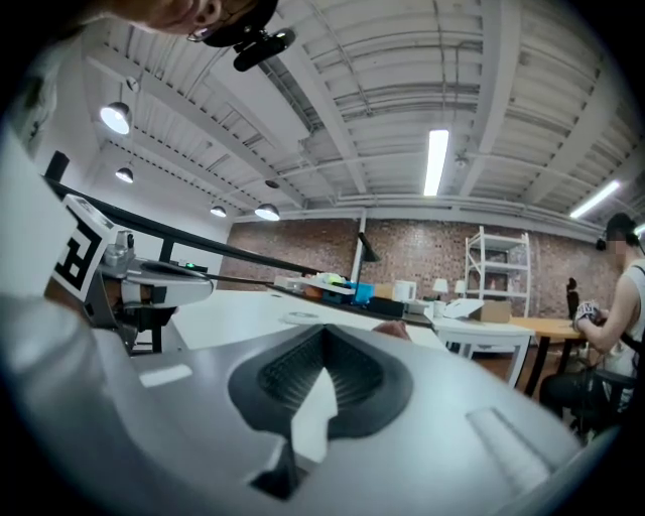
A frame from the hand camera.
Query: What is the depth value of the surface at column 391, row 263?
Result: The surface at column 391, row 263 has a depth from the camera of 2687 mm.
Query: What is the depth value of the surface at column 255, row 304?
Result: The surface at column 255, row 304 has a depth from the camera of 501 mm.
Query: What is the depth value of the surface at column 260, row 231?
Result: The surface at column 260, row 231 has a depth from the camera of 4750 mm.
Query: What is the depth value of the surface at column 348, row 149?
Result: The surface at column 348, row 149 has a depth from the camera of 1895 mm.
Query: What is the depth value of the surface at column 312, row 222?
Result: The surface at column 312, row 222 has a depth from the camera of 3822 mm.
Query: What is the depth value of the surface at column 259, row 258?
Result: The surface at column 259, row 258 has a depth from the camera of 1218 mm.
